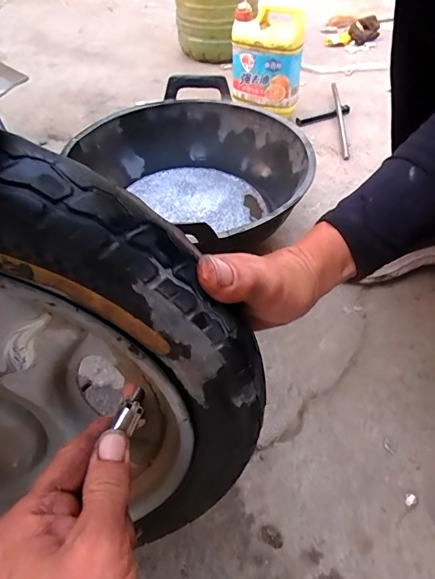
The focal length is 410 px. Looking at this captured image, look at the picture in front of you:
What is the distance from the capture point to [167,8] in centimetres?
144.6

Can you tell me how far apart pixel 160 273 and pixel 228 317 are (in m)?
0.05

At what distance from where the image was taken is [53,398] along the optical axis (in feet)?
0.79

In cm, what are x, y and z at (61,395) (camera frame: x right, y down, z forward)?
(-9.2, 6.2, 24.3)

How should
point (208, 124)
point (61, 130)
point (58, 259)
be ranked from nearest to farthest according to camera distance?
point (58, 259) < point (208, 124) < point (61, 130)

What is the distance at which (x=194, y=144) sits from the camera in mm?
742

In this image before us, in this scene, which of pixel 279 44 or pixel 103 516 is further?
pixel 279 44

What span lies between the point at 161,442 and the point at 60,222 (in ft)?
0.63

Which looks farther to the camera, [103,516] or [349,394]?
[349,394]

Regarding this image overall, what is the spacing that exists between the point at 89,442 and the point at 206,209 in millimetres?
524

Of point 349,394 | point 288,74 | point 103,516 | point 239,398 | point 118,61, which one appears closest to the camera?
point 103,516

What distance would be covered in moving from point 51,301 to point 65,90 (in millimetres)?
1050

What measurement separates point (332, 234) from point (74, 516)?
8.92 inches

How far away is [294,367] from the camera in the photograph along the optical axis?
1.705 ft

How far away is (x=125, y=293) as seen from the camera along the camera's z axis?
0.590 feet

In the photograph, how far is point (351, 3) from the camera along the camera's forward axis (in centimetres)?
140.7

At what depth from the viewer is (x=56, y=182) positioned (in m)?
0.16

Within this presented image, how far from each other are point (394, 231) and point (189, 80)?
21.46 inches

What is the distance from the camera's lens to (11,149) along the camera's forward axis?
0.16 metres

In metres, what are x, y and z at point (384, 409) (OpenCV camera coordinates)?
(0.199, 0.143, 0.493)

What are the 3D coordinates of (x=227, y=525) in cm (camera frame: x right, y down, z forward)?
(1.0, 23.8, 41.6)

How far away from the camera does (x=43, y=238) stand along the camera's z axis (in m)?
0.16

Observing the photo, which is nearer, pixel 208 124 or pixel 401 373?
pixel 401 373
